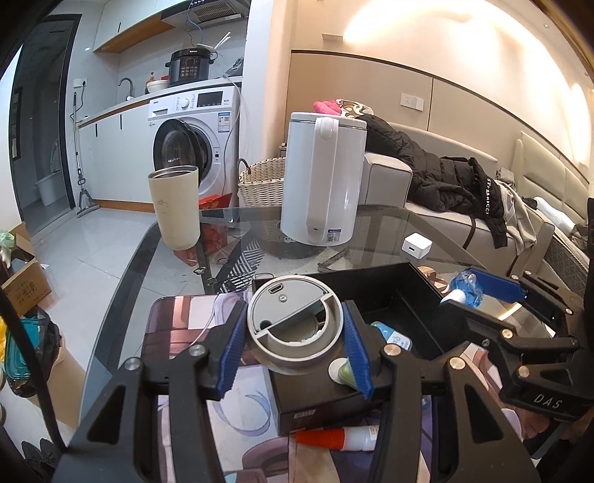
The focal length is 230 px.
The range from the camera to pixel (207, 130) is 100.8 centimetres.
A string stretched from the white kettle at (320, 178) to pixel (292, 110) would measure 140.0 centimetres.
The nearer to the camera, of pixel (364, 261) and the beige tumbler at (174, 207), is the beige tumbler at (174, 207).
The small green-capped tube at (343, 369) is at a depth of 17.4 centimetres.
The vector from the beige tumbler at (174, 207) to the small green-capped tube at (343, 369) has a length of 30.5 centimetres.
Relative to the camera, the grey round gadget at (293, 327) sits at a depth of 10.9 centimetres.
